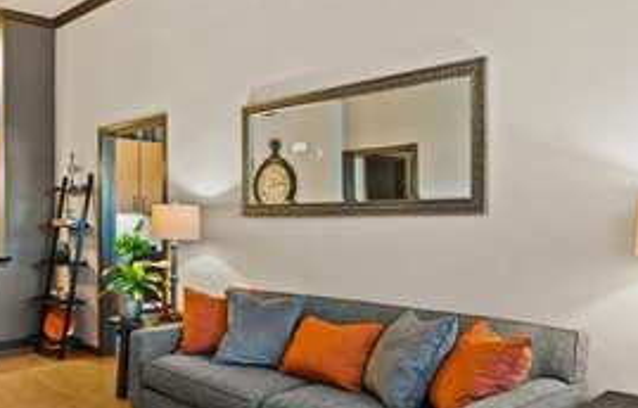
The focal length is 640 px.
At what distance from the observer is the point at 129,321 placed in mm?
4463

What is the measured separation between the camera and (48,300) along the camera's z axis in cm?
560

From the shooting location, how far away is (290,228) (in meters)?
4.06

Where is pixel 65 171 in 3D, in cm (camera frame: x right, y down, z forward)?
(-248, -32, 585)

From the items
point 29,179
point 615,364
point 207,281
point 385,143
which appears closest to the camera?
point 615,364

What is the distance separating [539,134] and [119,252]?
10.7 ft

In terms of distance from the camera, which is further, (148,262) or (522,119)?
(148,262)

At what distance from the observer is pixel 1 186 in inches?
217

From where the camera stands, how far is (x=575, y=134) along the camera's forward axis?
122 inches

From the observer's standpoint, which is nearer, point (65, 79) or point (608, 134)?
point (608, 134)

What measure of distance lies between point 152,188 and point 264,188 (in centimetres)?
320

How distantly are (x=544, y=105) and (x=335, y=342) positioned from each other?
1420 millimetres

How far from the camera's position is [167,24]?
4.84 metres

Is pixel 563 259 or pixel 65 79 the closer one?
pixel 563 259

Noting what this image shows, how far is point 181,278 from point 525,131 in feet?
8.26

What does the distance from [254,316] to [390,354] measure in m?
0.88

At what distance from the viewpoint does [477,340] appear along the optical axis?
2.89m

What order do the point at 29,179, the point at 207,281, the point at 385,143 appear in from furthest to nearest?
the point at 29,179
the point at 207,281
the point at 385,143

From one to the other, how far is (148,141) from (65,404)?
11.8 feet

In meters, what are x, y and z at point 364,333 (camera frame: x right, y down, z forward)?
(0.18, 0.63, 3.26)

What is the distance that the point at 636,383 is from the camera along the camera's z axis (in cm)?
297

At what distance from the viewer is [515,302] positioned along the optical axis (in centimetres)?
322

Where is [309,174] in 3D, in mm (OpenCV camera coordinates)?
(-97, -176, 3989)
